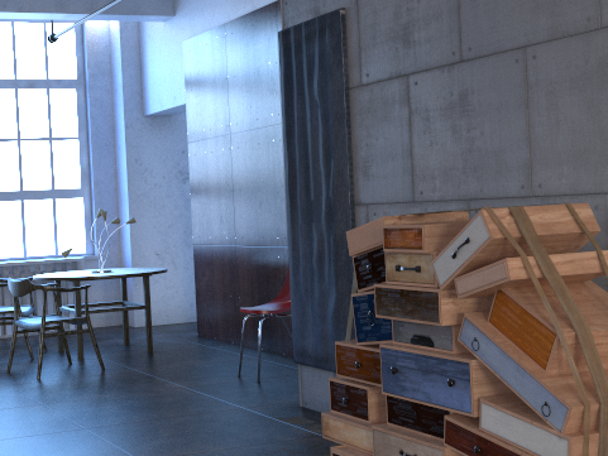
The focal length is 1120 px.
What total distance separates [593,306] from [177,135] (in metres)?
9.49

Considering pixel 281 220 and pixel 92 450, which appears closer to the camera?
pixel 92 450

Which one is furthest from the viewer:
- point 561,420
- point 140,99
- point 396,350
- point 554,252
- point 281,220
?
point 140,99

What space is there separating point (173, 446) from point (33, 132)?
7.54 meters

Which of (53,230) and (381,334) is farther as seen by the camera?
(53,230)

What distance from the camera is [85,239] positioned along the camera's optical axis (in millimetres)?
13382

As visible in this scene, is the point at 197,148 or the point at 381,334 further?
the point at 197,148

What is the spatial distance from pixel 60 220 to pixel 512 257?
9.54 meters

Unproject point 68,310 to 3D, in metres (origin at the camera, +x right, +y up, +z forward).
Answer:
(-2.25, -0.79, 10.61)

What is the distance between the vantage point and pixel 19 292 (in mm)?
9435

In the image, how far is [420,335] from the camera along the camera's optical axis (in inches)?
192

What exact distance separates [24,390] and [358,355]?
13.5 feet

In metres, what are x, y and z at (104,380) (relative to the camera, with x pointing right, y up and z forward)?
(-1.62, -1.24, 9.02)

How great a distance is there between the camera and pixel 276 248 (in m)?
10.1

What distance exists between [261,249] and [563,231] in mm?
6138

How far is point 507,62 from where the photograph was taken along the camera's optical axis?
17.6 ft

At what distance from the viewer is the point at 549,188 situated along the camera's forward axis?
16.9ft

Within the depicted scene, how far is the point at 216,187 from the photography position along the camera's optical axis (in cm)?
1123

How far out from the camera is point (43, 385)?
350 inches

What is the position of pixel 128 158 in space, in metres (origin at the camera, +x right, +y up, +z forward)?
(-2.08, 0.82, 13.11)

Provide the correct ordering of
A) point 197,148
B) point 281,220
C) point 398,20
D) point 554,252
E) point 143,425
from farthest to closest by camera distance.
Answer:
1. point 197,148
2. point 281,220
3. point 143,425
4. point 398,20
5. point 554,252

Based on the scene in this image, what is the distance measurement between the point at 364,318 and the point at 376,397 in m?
0.38

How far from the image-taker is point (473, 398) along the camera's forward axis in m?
4.49
